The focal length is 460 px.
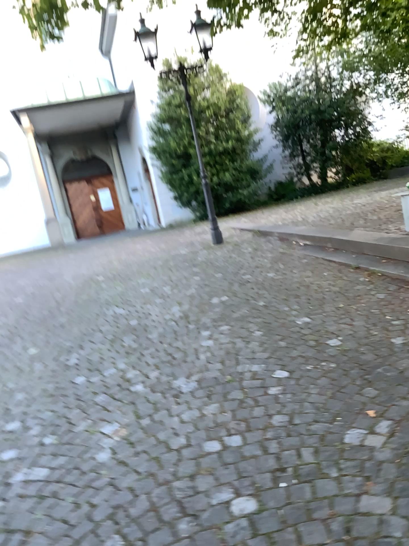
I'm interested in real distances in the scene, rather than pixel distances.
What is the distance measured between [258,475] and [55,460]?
3.47 ft

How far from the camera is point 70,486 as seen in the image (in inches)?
82.0

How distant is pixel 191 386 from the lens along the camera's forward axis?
280 centimetres

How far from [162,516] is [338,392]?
1.12 m

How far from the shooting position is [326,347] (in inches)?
118

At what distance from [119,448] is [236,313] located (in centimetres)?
188

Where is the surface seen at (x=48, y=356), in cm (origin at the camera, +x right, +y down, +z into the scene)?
(-128, 74, 379)

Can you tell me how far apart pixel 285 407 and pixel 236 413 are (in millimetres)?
257

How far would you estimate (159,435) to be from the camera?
2.33 m

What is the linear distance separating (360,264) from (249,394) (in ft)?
8.55

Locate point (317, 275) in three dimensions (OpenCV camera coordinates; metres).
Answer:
(1.17, 0.08, 4.67)

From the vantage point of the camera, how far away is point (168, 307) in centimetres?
449

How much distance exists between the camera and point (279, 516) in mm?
1669

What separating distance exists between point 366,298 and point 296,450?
2.04 meters

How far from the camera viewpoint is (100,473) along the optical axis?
6.97ft

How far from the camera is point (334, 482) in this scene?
1774 mm

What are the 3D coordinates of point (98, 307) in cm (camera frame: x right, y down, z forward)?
(-115, 44, 498)

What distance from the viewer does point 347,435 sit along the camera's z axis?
80.2 inches
